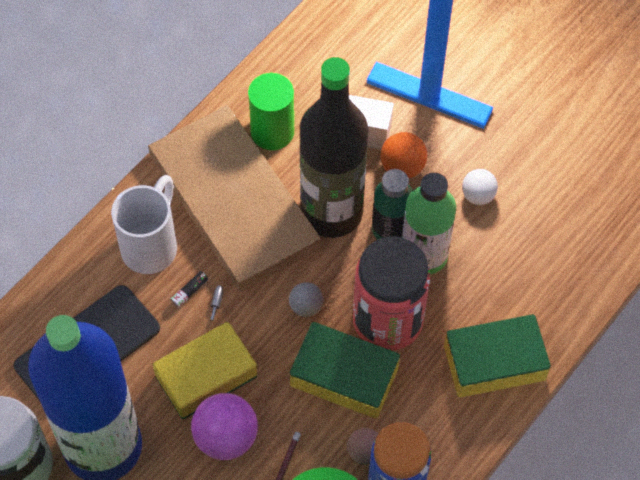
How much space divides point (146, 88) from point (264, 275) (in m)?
1.02

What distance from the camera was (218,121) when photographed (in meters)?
1.85

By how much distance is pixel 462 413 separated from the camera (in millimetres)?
1701

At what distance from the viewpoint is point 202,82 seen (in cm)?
271.5

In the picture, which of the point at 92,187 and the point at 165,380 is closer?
the point at 165,380

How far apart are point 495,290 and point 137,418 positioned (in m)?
0.44

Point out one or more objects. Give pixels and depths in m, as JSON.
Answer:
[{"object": "bottle", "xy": [86, 399], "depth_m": 1.455}]

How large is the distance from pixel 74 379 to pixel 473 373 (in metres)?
0.47

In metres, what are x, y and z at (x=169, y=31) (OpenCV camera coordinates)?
(-0.276, -0.382, 2.767)

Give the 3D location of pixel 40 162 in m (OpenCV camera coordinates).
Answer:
(-0.488, -0.135, 2.636)

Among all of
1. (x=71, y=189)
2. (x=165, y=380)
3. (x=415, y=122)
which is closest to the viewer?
(x=165, y=380)

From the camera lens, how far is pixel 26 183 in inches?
102.99

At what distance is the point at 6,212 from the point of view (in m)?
2.59

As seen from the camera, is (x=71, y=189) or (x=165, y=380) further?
(x=71, y=189)

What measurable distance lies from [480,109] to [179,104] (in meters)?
0.94

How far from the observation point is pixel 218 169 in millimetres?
1819

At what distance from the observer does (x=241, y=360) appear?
5.547ft

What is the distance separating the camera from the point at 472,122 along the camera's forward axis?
1874 millimetres
